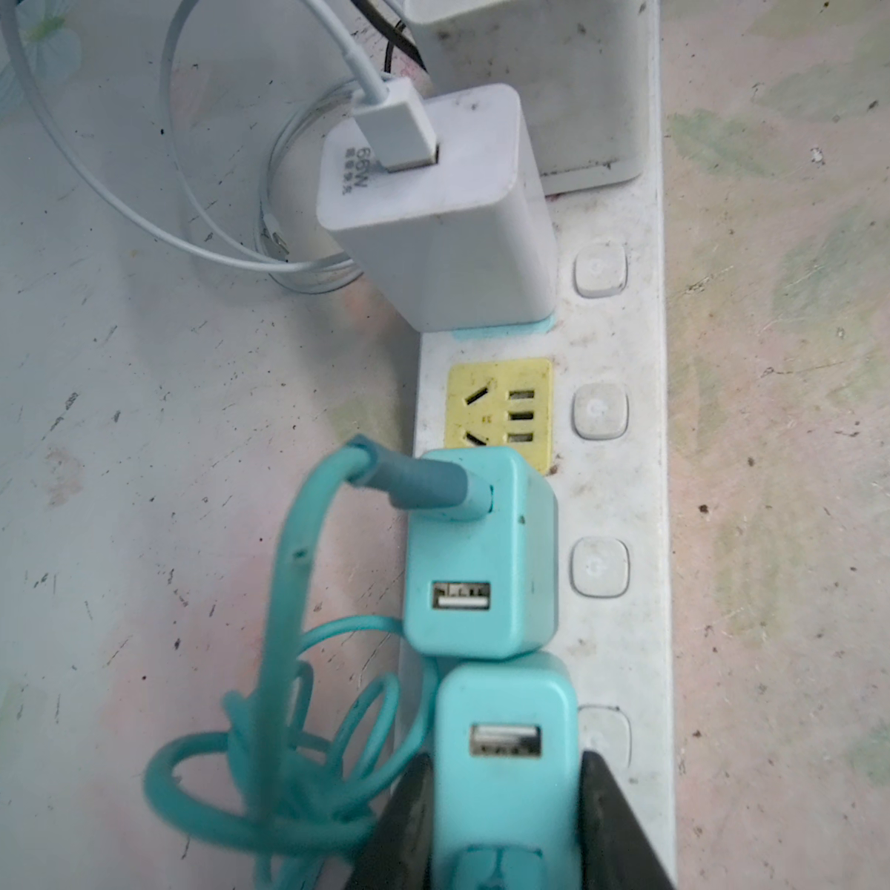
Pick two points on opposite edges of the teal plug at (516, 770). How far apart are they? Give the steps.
Real size ≈ 2.2 cm
Edge pixels: (435, 770), (579, 770)
Apparent size = 579 - 435 = 144 px
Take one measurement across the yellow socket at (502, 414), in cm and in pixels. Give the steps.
Real size ≈ 3.1 cm
Edge pixels: (445, 414), (552, 415)
Apparent size = sqrt((552 - 445)^2 + (415 - 414)^2) = 107 px
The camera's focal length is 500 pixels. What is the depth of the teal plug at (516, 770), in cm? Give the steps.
Depth = focal length * real size / apparent size = 500 * 2.2 / 144 = 7.6 cm
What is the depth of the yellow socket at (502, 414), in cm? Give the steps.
Depth = focal length * real size / apparent size = 500 * 3.1 / 107 = 14.5 cm
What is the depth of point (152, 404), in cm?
22.0
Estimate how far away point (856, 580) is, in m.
0.14
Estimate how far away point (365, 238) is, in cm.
11.5
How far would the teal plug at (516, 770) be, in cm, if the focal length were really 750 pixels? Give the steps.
Depth = focal length * real size / apparent size = 750 * 2.2 / 144 = 11.5 cm
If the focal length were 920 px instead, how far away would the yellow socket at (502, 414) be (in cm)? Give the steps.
Depth = focal length * real size / apparent size = 920 * 3.1 / 107 = 26.7 cm
